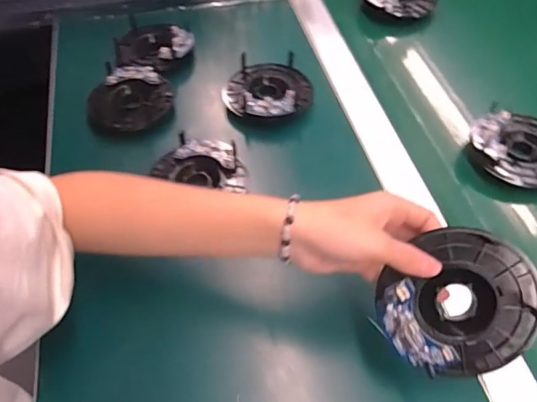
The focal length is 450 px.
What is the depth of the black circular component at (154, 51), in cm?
58.3
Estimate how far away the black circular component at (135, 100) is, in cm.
52.8
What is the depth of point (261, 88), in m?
0.514
